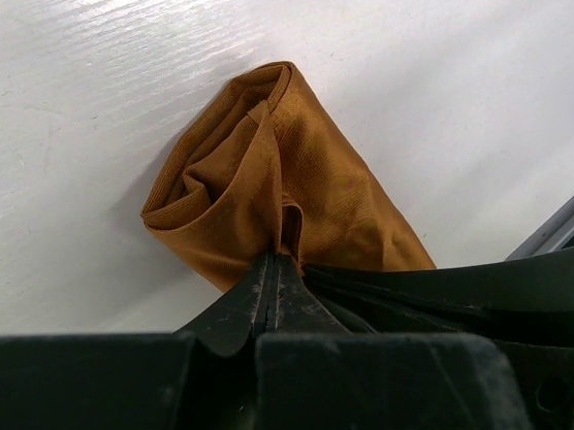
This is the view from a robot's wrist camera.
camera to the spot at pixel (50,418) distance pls around 1.2 in
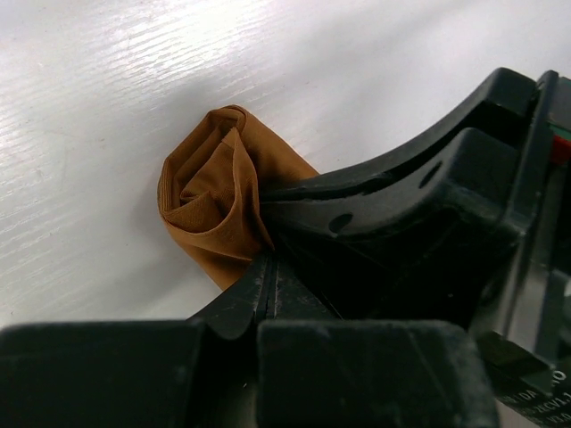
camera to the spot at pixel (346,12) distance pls around 7.3 in
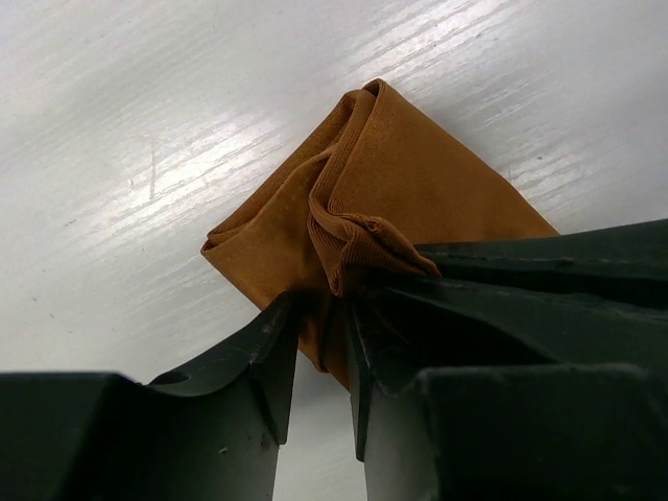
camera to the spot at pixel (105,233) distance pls around 5.8 in
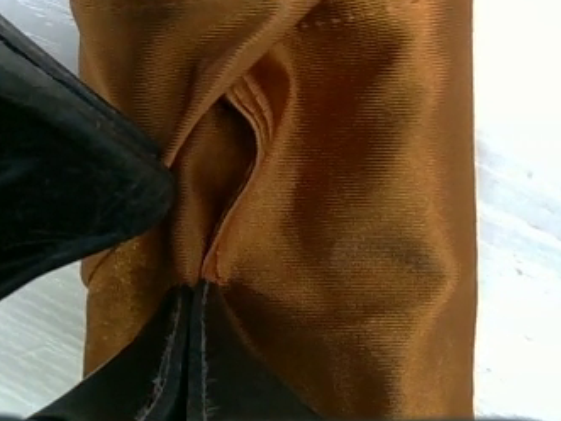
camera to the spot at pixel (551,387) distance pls around 6.5 in
